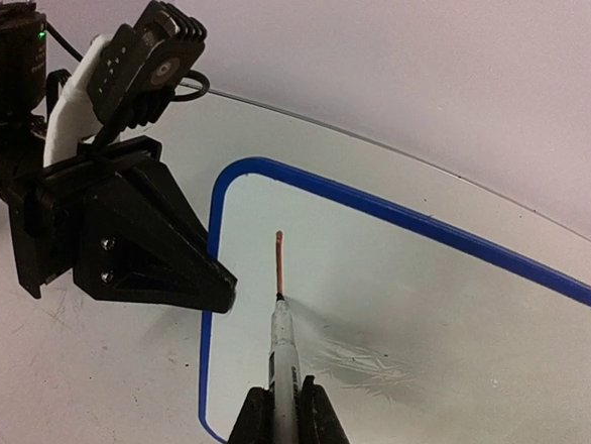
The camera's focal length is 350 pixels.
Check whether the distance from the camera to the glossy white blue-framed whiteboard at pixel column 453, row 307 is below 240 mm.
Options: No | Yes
Yes
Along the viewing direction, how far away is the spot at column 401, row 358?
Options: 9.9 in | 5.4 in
5.4 in
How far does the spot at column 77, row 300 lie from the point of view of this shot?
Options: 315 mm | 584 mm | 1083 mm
315 mm
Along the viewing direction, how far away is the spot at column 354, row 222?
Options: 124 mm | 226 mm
124 mm
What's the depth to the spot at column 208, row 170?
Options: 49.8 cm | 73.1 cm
49.8 cm
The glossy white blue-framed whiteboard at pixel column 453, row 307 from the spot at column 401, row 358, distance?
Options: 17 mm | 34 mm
34 mm
